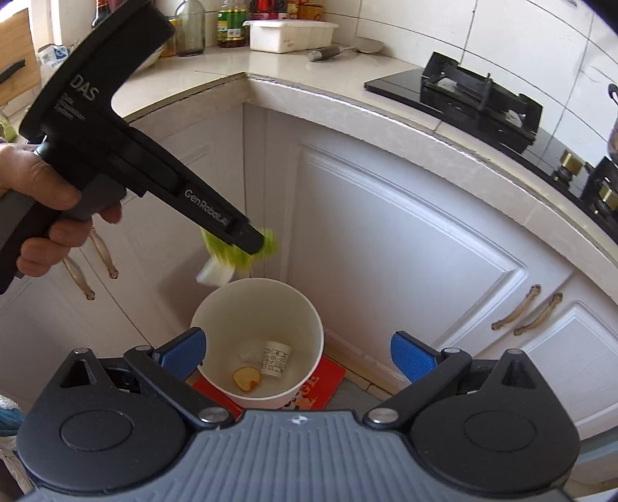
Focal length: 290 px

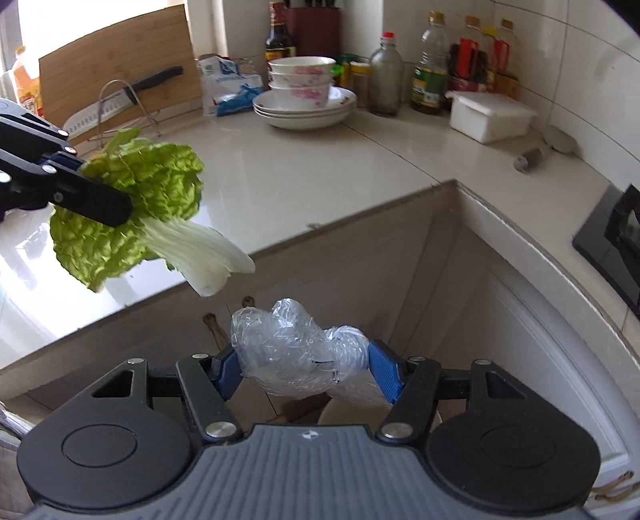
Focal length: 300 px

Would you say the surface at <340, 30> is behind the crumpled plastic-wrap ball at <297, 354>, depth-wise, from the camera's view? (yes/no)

yes

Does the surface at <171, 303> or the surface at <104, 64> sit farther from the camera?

surface at <104, 64>

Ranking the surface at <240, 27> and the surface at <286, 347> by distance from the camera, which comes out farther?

surface at <240, 27>

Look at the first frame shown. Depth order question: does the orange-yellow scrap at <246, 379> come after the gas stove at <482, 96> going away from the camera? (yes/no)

yes

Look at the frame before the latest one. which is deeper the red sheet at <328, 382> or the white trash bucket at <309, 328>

red sheet

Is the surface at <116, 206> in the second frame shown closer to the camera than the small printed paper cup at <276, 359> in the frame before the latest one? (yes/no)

yes

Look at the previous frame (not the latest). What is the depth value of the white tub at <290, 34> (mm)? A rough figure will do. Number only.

462

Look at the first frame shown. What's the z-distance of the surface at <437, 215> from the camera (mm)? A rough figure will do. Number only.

399

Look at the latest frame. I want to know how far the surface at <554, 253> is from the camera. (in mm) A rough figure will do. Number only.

264

